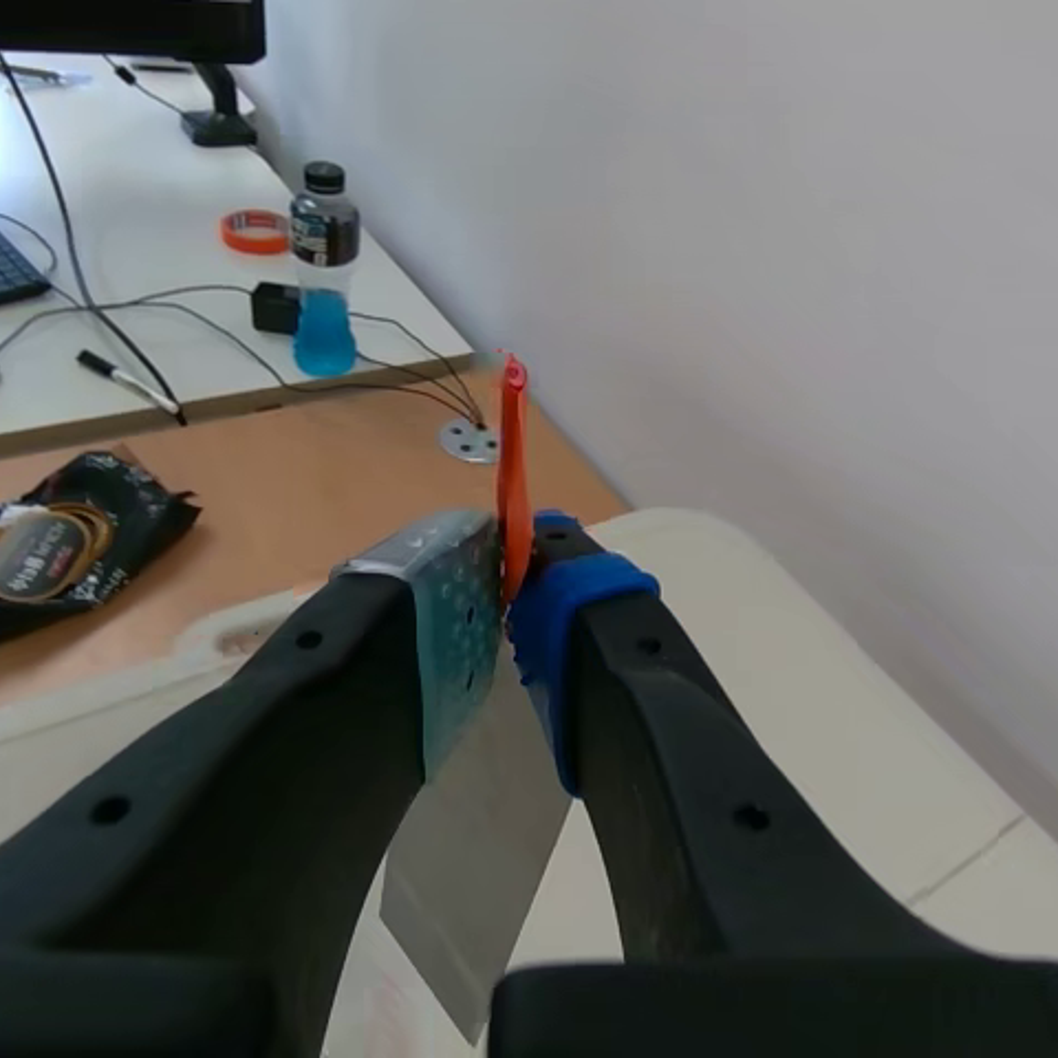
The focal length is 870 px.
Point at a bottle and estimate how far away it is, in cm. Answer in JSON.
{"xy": [322, 214], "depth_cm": 83.4}
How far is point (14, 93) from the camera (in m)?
1.319
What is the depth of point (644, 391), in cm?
83.0
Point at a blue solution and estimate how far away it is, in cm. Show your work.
Pixel: (322, 342)
Endpoints: (325, 289), (325, 375)
Apparent size = 375 - 289 = 86 px
Physical size ≈ 9.3 cm
Distance from the camera = focal length · physical size / apparent size = 870 · 9.3 / 86 = 94.1 cm
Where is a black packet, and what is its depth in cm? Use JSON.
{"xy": [137, 519], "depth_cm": 72.4}
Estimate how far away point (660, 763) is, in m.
0.072
